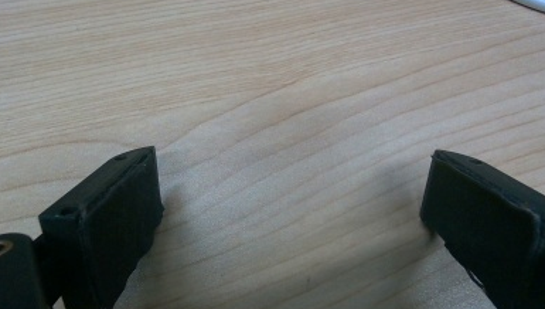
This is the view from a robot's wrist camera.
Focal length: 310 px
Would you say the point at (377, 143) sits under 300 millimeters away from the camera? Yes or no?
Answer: yes
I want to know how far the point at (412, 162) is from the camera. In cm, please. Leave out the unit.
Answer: 12.3
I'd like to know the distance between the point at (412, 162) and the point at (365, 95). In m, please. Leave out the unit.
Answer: 0.035
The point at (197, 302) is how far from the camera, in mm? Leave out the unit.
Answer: 98
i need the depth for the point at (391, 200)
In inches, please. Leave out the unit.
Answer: 4.6
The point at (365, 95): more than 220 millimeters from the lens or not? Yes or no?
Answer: no
